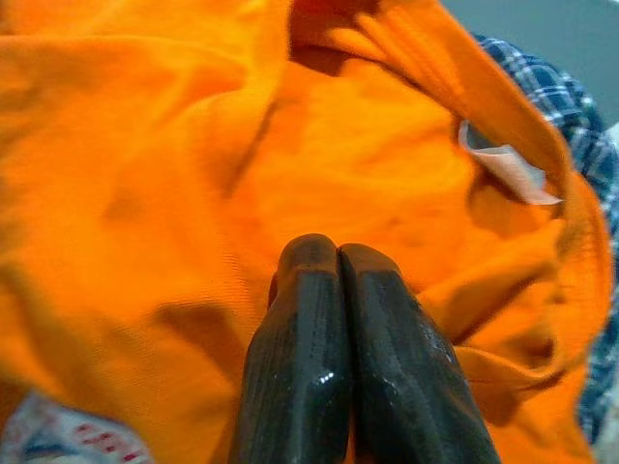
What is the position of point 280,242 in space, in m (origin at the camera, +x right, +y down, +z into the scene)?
(-0.008, 0.003, 0.110)

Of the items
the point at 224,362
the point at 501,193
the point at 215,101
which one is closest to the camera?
the point at 224,362

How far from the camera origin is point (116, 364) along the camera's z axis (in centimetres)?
9.1

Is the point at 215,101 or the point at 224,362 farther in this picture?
the point at 215,101

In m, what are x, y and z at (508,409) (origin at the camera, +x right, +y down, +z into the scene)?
(0.062, 0.055, 0.122)

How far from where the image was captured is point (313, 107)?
140 mm

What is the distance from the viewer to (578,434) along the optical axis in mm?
131

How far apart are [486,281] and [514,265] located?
0.012 meters

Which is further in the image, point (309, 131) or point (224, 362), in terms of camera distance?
point (309, 131)

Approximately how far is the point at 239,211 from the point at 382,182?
0.048 metres

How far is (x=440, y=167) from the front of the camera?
13.7cm

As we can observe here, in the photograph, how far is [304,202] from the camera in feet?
0.384

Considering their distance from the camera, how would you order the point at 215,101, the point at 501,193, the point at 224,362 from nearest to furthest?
the point at 224,362, the point at 215,101, the point at 501,193

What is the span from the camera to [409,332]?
0.062m

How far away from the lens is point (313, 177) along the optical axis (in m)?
0.122

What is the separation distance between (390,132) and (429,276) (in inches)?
2.09

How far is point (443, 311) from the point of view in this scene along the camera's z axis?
11.3cm

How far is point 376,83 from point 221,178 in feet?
0.254

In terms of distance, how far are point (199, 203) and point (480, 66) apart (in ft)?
0.366

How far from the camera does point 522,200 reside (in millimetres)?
146

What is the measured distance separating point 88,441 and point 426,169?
127 mm

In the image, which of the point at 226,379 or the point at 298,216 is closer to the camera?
the point at 226,379

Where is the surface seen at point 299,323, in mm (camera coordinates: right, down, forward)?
(-2, 14, 62)
